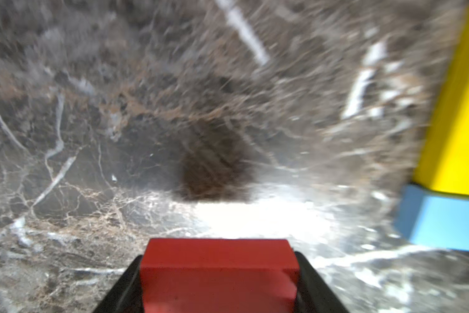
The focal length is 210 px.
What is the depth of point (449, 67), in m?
0.110
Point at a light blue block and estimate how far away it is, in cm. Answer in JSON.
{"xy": [440, 219], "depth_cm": 11.2}
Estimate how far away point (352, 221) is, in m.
0.130
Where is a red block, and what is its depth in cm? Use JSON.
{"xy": [213, 282], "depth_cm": 8.2}
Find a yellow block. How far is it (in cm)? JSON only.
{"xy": [459, 135], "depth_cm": 10.4}
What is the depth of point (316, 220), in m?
0.131
